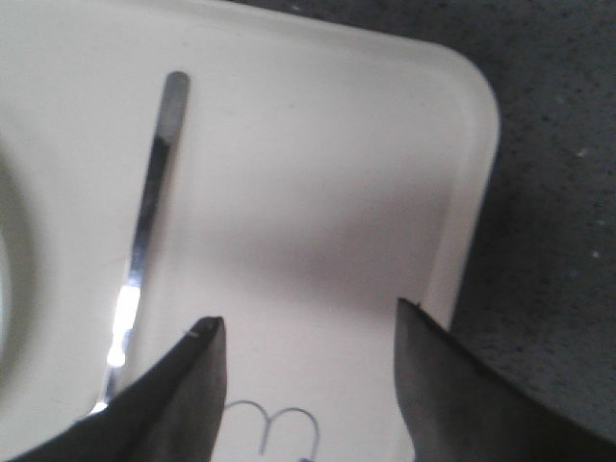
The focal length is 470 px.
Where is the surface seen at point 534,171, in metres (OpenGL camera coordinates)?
(0.096, 0.020, -0.200)

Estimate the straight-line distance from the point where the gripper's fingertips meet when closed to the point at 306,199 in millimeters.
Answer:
89

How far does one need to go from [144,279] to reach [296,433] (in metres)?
0.09

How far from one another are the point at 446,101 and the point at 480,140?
0.068 ft

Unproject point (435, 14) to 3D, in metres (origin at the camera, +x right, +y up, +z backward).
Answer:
(0.052, 0.082, -0.191)

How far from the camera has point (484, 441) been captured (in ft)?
0.22

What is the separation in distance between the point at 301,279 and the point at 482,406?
5.08 inches

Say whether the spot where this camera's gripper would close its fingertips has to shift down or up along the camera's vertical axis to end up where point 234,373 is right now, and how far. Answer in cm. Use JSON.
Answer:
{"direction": "down", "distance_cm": 3.4}

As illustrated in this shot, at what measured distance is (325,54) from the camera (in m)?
0.19

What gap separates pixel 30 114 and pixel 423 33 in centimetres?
16.0

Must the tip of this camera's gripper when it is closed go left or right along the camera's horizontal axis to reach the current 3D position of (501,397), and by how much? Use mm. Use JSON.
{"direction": "right", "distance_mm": 28}

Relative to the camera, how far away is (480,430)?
70 mm

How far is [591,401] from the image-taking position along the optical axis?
0.685 feet

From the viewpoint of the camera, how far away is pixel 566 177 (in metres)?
0.20

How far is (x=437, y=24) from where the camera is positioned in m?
0.19

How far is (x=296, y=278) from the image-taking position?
19.9 cm

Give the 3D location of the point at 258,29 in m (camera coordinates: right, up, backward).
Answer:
(-0.018, 0.075, -0.188)

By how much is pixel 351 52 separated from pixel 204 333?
0.433ft

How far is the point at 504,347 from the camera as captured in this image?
8.10 inches

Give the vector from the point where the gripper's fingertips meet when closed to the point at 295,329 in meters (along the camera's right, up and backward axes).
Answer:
(-0.007, -0.015, -0.085)

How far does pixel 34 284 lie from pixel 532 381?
21.5 cm

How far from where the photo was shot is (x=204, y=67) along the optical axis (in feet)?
0.62
